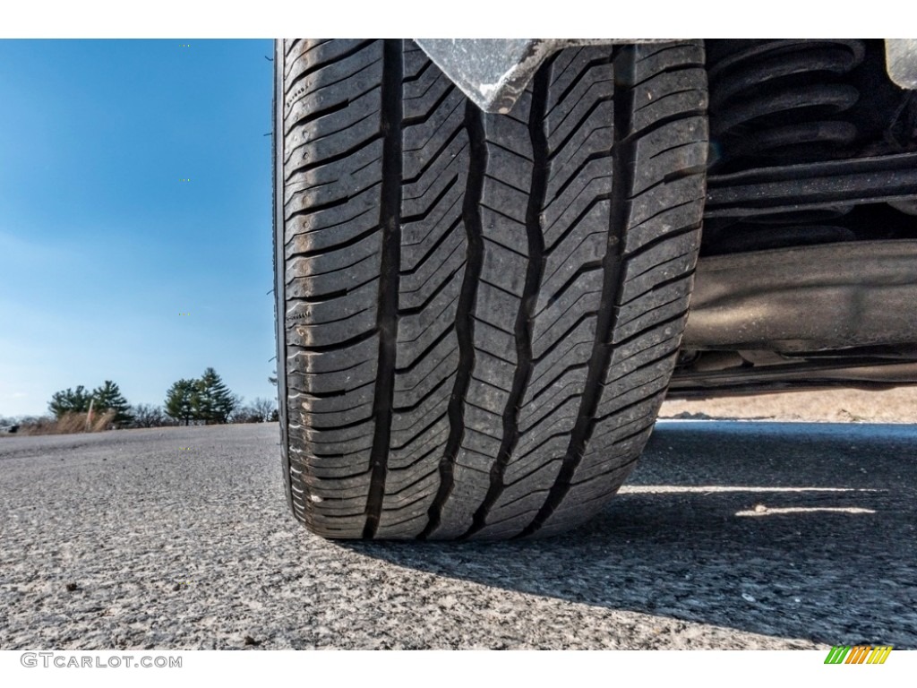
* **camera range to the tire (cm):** 42.4
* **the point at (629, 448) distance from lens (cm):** 50.0
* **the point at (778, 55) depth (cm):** 46.1
